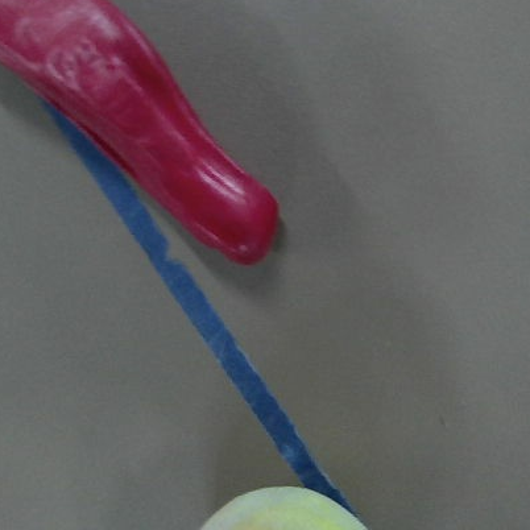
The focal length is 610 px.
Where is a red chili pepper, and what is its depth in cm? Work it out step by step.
Position in the image: (11, 1)
Edge pixels: (64, 114), (135, 26)
Size in the image = √((135 − 64)² + (114 − 26)²) = 113 px
True size ≈ 3.5 cm
Depth = focal length × true size ÷ size in the image = 610 × 3.5 ÷ 113 = 18.9 cm
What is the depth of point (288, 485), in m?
0.218
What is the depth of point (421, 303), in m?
0.204
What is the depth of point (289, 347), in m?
0.214
